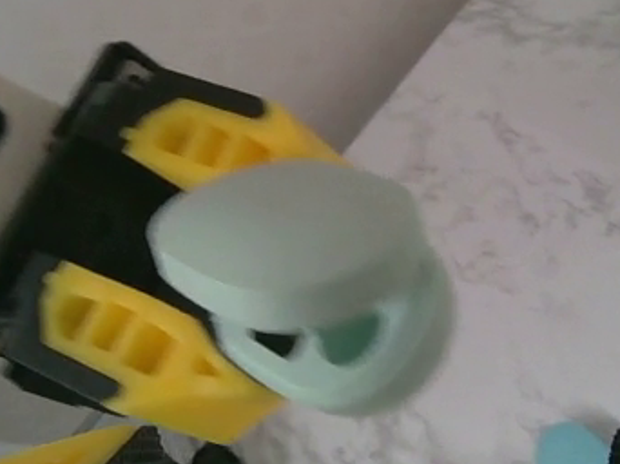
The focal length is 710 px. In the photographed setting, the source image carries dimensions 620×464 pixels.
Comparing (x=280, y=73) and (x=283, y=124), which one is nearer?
(x=283, y=124)

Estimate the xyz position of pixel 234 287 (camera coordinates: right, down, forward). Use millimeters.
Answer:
(-12, 9, 117)

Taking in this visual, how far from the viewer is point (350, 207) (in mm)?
123

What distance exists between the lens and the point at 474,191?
23.57 inches

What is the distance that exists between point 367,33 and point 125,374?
2.241ft

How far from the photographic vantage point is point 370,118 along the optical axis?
84.1 centimetres

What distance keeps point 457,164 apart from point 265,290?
53.8 centimetres

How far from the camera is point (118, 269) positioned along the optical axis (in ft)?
0.715

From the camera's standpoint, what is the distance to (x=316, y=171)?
13.3 cm

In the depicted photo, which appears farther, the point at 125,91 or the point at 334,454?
the point at 334,454

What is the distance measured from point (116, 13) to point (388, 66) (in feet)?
1.010

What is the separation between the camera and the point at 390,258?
11.5 centimetres

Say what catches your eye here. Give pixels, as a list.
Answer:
- charging case [338, 328]

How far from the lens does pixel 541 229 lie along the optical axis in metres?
0.525

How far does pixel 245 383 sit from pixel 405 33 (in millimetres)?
716

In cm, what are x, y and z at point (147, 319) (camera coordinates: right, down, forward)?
(-3.7, 2.0, 16.9)

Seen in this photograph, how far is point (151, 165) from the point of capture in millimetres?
187

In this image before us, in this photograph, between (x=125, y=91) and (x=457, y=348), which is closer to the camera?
(x=125, y=91)
